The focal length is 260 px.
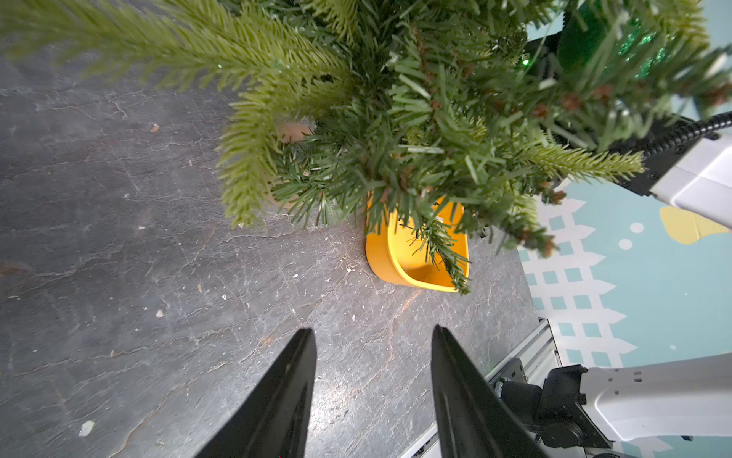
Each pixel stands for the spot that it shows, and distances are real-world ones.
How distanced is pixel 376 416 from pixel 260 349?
165mm

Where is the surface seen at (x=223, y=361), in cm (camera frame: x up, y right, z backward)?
(-11.5, -12.9, -22.6)

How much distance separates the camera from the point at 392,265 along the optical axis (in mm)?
310

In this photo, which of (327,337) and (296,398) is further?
(327,337)

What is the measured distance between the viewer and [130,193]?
8.58 inches

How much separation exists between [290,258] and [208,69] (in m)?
0.215

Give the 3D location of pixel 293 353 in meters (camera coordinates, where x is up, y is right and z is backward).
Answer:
(-0.040, -0.024, -0.083)

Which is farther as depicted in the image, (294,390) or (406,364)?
(406,364)

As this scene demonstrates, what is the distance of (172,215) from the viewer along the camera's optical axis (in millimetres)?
232

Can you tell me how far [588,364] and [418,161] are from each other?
2.731 feet

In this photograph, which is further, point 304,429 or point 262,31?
point 262,31

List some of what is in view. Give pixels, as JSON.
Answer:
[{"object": "glittery green ornament", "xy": [594, 43]}]

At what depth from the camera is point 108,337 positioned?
18.8 centimetres

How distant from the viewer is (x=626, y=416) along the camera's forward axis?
1.047 ft

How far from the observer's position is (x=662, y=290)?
527 millimetres

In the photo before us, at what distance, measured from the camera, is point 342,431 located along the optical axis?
0.276 m

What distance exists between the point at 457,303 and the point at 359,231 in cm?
24.0

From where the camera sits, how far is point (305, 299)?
287 mm
